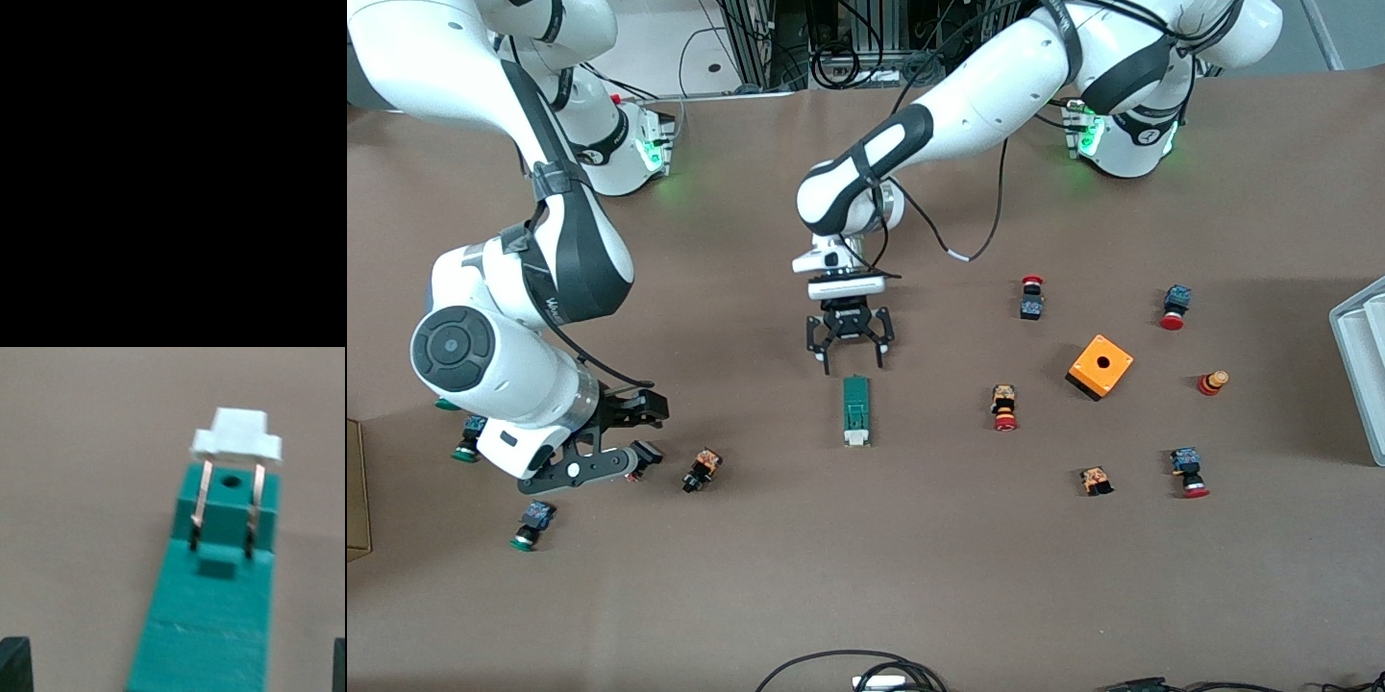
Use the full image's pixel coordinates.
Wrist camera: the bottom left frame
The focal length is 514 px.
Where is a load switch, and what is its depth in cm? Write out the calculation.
Pixel: (209, 606)
Edges: (159, 575), (272, 588)
Apparent span = sqrt((272 - 159)^2 + (588 - 575)^2) = 114 px
Actual span: about 4.2 cm
Distance = focal length * actual span / apparent span = 514 * 4.2 / 114 = 18.9 cm
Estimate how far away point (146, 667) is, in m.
0.160
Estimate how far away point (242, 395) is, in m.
0.390
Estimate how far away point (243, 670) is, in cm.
16.2
